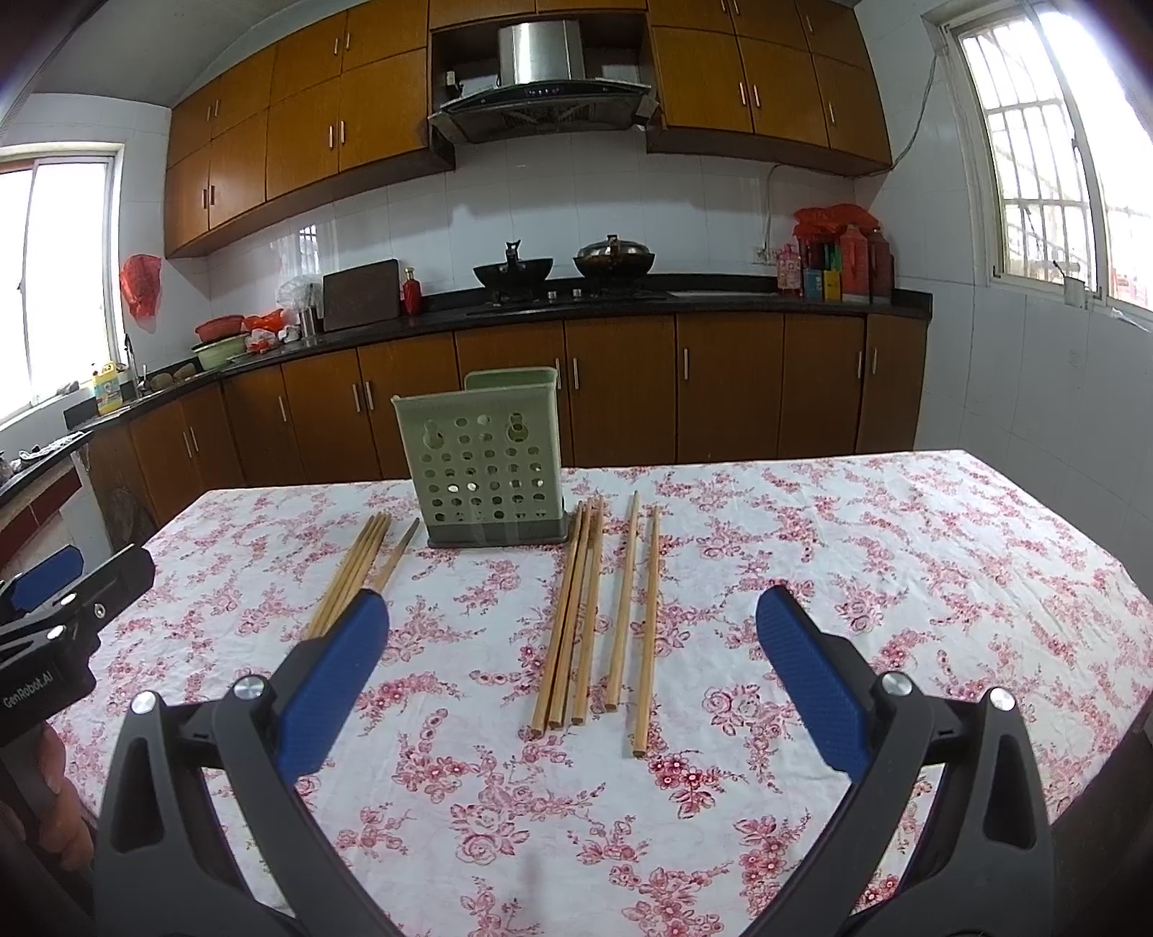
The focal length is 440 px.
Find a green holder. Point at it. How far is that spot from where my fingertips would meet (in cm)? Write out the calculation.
Where the fingertips would meet: at (578, 592), depth ≈ 12.9 cm
Green holder: at (486, 469), depth ≈ 36.1 cm
Forward = object depth - fingertip depth = 36.1 - 12.9 = 23.2 cm
Right of the fingertips ≈ -7.4 cm
Down from the fingertips ≈ -3.7 cm
Straight-line distance = √(forward² + right² + down²) = √(23.2² + (-7.4)² + (-3.7)²) = 24.6 cm
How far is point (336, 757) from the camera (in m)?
0.186
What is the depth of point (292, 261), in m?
1.797
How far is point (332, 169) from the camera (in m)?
1.315
